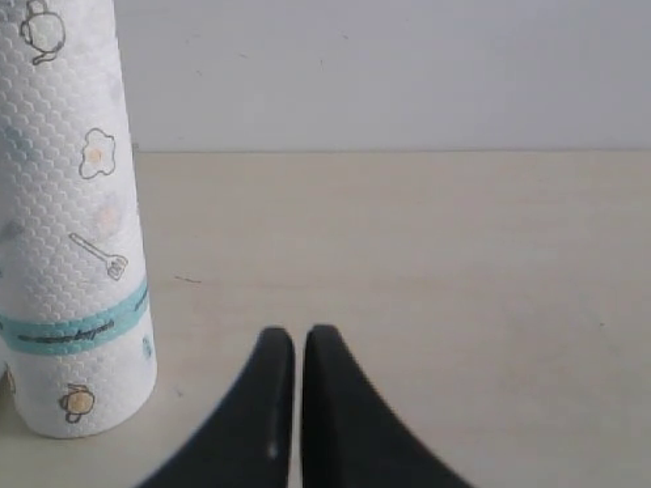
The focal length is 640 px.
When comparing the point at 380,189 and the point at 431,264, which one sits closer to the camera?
the point at 431,264

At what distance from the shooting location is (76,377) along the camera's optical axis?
35.1 cm

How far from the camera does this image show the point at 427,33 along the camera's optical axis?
2.075 ft

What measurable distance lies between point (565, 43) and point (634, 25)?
6.5cm

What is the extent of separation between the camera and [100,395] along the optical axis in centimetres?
36.3

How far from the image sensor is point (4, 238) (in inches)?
11.99

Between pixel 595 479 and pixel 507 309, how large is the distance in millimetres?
142

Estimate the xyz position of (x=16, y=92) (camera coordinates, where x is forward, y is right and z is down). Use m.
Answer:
(0.268, -0.131, -0.064)

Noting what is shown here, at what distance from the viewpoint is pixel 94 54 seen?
282 millimetres

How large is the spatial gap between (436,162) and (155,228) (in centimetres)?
30.0

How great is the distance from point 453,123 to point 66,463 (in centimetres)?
49.7

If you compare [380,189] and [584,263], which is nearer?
[584,263]

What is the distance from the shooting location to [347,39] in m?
0.636

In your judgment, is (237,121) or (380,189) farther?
(237,121)

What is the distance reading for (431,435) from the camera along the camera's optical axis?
1.223 ft

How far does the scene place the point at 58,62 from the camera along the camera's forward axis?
0.269 metres

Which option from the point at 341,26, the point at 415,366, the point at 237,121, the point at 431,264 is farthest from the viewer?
the point at 237,121

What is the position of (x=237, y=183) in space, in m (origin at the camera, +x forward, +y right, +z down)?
(0.644, -0.088, -0.061)

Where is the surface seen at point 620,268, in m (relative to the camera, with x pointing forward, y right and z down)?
(0.512, 0.227, 0.018)

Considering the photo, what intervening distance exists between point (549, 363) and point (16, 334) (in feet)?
1.033

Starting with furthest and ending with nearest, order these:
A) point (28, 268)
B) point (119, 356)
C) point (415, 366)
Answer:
1. point (415, 366)
2. point (119, 356)
3. point (28, 268)

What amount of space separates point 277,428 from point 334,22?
0.594m

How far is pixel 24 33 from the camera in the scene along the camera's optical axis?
0.844 feet
